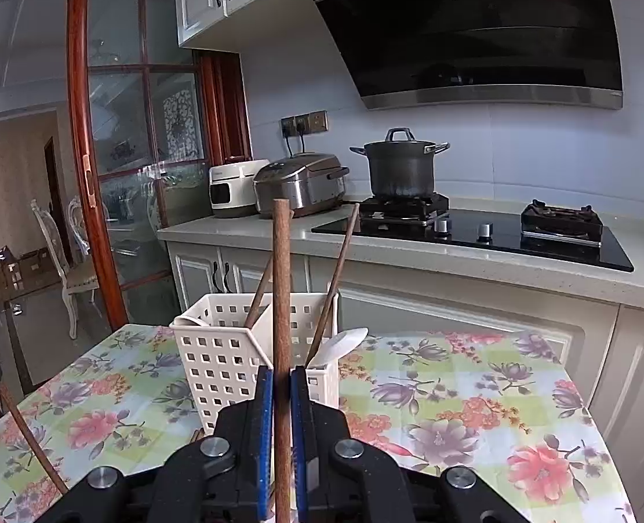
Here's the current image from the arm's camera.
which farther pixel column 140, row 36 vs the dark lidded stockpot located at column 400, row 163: pixel column 140, row 36
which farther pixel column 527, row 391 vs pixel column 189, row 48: pixel column 189, row 48
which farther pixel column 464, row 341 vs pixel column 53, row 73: pixel column 53, row 73
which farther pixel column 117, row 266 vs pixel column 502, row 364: pixel column 117, row 266
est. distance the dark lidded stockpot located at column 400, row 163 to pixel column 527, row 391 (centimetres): 69
